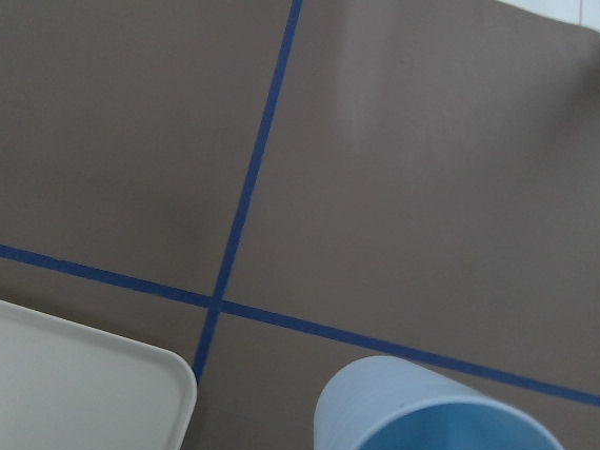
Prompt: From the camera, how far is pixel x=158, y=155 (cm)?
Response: Its depth is about 43.3 centimeters.

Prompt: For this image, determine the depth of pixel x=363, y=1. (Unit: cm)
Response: I'd estimate 52.4 centimeters.

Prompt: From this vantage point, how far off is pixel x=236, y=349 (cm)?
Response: 40.2 centimeters.

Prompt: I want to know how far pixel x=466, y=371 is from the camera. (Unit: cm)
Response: Roughly 44.0 centimeters from the viewpoint.

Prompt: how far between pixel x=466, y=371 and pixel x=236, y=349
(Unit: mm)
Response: ~208 millimeters

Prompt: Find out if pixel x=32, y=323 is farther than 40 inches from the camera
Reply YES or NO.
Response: NO

